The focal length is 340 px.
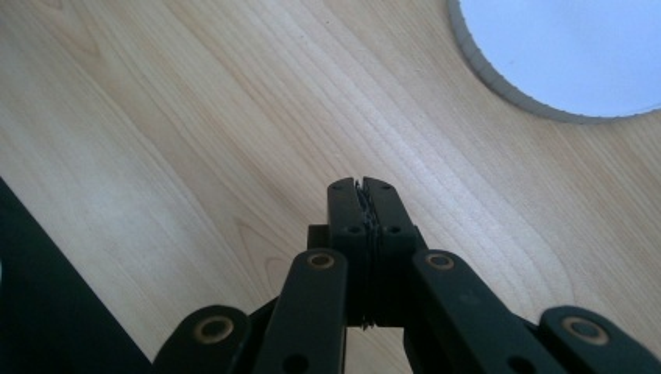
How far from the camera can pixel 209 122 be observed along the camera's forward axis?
0.21 meters

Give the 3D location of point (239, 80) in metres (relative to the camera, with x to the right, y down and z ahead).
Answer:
(-0.057, -0.067, 0.211)

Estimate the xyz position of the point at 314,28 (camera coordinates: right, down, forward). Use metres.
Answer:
(-0.010, -0.098, 0.210)

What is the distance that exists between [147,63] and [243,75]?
0.06 meters

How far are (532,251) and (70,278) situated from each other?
0.29 metres

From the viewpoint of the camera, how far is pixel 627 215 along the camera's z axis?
7.99 inches

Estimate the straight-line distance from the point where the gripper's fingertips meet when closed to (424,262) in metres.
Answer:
0.04

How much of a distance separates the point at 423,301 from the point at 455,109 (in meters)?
0.17

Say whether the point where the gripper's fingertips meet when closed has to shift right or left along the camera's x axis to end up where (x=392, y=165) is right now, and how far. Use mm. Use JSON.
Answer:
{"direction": "right", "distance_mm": 29}

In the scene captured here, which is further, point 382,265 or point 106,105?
point 106,105

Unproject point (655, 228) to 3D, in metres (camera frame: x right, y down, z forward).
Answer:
(0.195, 0.025, 0.202)

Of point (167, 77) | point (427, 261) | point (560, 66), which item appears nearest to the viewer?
point (427, 261)

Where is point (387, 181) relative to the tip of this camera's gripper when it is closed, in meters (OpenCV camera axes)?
(0.026, -0.010, 0.096)

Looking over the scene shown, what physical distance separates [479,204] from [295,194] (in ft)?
0.37

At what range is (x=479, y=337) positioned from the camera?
5.0cm

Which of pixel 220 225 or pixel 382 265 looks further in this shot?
pixel 220 225

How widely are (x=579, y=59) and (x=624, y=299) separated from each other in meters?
0.14

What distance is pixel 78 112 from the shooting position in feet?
0.70

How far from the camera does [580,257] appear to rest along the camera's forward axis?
0.20m

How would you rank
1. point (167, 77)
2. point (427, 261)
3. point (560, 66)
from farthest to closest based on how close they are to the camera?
1. point (167, 77)
2. point (560, 66)
3. point (427, 261)

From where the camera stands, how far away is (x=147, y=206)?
21.2 cm

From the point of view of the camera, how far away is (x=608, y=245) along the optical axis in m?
0.20

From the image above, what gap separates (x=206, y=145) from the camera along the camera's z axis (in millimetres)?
212

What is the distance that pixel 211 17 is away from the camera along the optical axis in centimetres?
21.3

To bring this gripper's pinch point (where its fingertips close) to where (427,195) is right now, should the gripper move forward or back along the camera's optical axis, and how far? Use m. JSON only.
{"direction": "forward", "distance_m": 0.094}

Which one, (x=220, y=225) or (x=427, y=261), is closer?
(x=427, y=261)

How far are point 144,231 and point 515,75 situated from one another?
0.24m
